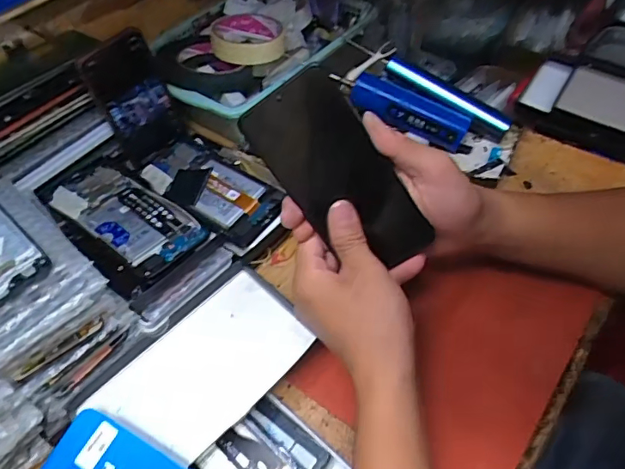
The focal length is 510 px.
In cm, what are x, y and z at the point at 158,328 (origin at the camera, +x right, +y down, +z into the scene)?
(-12.7, 7.8, 41.6)

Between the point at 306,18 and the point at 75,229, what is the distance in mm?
386

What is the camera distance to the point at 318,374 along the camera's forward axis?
0.404 metres

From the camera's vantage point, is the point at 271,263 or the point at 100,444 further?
the point at 271,263

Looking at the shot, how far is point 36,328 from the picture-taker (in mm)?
342

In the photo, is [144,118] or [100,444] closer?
[100,444]

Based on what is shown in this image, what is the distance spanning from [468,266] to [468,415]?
5.06 inches

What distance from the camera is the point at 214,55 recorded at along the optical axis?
58.8 cm

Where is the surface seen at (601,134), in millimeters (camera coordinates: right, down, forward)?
(303, -105, 534)

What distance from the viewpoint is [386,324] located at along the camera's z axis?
1.055ft

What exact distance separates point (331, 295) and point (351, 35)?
0.366m

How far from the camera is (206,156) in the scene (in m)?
0.530

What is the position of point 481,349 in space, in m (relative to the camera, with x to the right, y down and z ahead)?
(0.136, 0.093, 0.410)

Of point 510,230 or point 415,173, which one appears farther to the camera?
point 510,230

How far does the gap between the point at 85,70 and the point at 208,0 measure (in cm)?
22.2

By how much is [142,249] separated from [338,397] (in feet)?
0.687

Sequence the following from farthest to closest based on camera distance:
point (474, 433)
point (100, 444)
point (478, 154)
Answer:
point (478, 154)
point (474, 433)
point (100, 444)

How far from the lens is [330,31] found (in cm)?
64.1

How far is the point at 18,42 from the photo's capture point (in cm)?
48.9

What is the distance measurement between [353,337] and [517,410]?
6.14 inches

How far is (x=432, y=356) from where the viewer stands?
1.325 ft

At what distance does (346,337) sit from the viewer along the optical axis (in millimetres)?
325

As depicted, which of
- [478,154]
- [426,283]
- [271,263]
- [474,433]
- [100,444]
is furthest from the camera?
[478,154]
